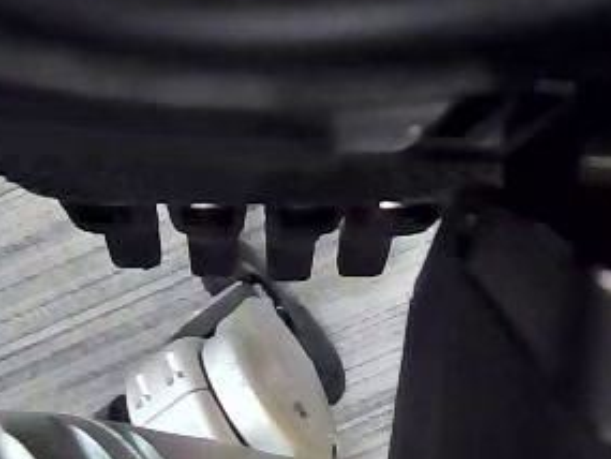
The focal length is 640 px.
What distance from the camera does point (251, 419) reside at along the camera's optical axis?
26.0cm

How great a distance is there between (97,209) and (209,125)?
0.070 metres

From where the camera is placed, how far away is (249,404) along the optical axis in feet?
0.866

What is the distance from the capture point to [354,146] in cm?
5.7

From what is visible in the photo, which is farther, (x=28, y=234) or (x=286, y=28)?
(x=28, y=234)

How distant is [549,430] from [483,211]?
0.063 ft

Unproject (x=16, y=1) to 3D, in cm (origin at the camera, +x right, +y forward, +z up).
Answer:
(-1.9, 4.3, 1.5)

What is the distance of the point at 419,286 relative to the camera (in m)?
0.070

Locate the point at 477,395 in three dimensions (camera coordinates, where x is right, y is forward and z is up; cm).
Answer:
(1.4, 5.4, -1.4)

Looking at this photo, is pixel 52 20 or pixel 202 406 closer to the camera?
pixel 52 20

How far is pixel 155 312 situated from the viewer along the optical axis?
61.2 centimetres

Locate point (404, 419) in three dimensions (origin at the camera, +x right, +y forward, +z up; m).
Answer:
(0.011, 0.071, -0.022)

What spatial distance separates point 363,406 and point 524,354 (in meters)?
0.628

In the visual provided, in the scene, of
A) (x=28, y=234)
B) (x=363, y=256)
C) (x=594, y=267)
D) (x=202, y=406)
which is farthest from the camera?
(x=28, y=234)

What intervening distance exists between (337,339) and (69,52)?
0.604 meters

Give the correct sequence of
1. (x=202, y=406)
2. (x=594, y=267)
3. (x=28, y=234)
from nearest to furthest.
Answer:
(x=594, y=267) → (x=202, y=406) → (x=28, y=234)

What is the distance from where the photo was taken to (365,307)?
2.076ft

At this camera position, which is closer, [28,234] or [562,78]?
[562,78]

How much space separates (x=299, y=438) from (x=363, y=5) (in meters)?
0.253

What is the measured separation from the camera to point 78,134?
56 mm

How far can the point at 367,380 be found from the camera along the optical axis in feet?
2.120

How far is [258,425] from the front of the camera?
0.845 feet

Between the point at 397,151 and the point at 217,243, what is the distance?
90mm
